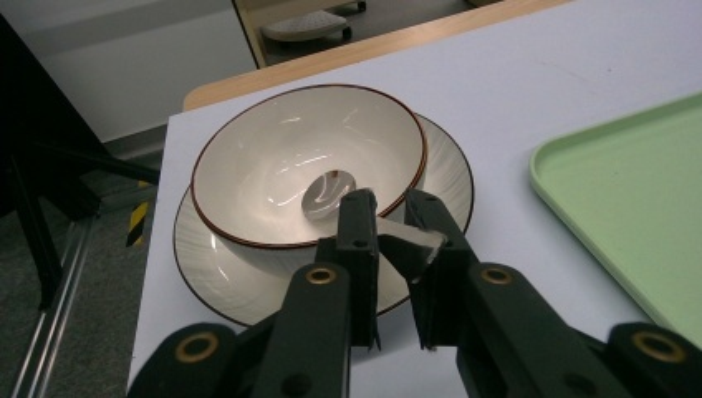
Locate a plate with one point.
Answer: (206, 269)
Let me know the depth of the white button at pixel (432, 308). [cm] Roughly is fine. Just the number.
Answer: Can't see any white button
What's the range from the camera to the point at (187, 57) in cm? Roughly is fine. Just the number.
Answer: 119
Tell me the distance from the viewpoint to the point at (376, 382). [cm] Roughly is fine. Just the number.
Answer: 17
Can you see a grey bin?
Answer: No
